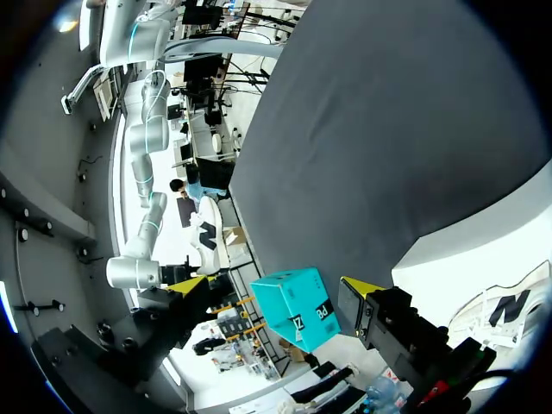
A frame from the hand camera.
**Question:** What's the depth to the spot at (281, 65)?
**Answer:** 0.47 m

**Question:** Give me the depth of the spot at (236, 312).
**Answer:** 2.70 m

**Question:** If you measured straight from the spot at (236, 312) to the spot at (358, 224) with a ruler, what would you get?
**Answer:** 2.96 m

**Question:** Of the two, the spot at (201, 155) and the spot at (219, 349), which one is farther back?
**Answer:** the spot at (201, 155)

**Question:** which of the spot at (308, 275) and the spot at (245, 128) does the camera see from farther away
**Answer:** the spot at (245, 128)

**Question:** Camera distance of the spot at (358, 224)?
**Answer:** 0.41 m

